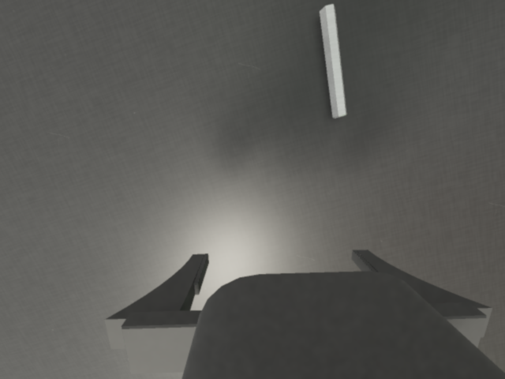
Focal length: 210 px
Prompt: How far away does the point at (92, 225) sit from the point where this was shot in cm? Tell me briefly.
Response: The depth of the point at (92, 225) is 17.5 cm.

Prompt: how far between the point at (335, 115) and the point at (136, 222)
I need it in cm. Tell me briefly.
Response: The 3D distance between the point at (335, 115) and the point at (136, 222) comes to 17.5 cm.

Prompt: From the viewpoint of this shot, is the point at (116, 0) under 30 cm away? Return a boolean.
Response: True

